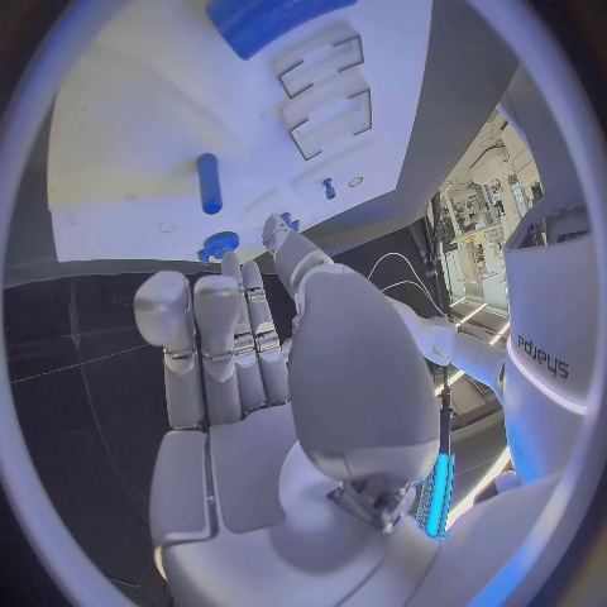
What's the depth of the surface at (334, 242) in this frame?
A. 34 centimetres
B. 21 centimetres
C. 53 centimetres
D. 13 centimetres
C. 53 centimetres
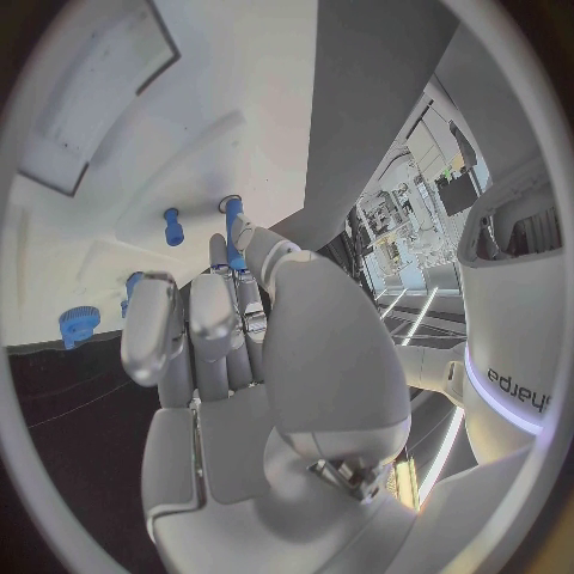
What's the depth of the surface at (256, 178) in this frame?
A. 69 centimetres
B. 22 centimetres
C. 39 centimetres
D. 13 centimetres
D. 13 centimetres
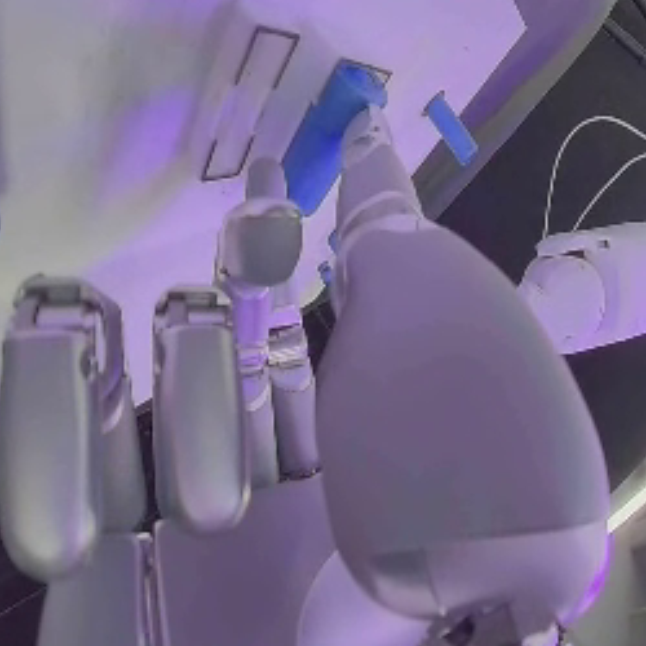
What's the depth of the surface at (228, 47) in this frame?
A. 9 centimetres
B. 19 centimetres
A. 9 centimetres
